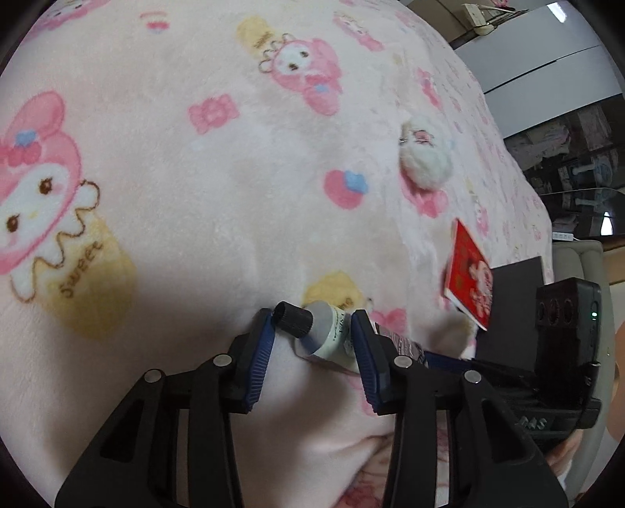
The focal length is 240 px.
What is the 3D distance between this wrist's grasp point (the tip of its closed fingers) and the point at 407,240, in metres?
0.10

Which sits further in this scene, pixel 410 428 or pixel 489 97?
pixel 489 97

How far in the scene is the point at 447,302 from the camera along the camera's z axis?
0.655ft

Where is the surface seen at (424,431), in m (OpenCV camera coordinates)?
(0.029, 0.045, 0.045)

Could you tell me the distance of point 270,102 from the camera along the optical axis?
119 millimetres

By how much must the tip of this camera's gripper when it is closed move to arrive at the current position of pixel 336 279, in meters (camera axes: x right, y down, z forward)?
(0.014, -0.022, 0.002)

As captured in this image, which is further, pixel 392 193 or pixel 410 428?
pixel 392 193

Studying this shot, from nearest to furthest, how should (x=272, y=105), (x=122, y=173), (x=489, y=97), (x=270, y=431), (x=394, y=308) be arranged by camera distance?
(x=122, y=173) → (x=270, y=431) → (x=272, y=105) → (x=394, y=308) → (x=489, y=97)

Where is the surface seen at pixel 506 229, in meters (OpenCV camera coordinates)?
(0.442, -0.062, 0.414)

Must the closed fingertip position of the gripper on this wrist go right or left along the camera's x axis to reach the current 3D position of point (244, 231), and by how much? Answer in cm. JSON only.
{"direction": "left", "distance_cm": 3.0}

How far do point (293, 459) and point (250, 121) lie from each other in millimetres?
185

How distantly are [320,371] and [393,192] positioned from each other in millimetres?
136

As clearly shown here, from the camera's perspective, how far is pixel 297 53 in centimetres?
13.1

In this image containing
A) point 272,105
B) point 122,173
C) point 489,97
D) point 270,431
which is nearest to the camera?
point 122,173

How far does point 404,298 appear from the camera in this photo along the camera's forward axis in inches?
6.49

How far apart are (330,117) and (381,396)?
159 mm

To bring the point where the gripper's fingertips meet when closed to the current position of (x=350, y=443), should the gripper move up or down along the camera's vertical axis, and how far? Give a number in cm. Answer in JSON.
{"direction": "down", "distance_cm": 8.6}

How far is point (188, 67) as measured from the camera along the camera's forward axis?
0.09 meters

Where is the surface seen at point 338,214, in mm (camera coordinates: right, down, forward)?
(16, -24, 139)

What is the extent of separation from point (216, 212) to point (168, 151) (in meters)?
0.04

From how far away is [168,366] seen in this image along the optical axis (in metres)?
0.08

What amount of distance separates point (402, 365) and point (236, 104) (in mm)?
143

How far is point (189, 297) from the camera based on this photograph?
8.7cm

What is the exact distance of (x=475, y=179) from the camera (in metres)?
0.32

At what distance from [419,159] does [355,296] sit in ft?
0.41

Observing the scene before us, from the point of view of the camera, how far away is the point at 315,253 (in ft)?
0.41

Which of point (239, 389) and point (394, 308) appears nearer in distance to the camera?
point (239, 389)
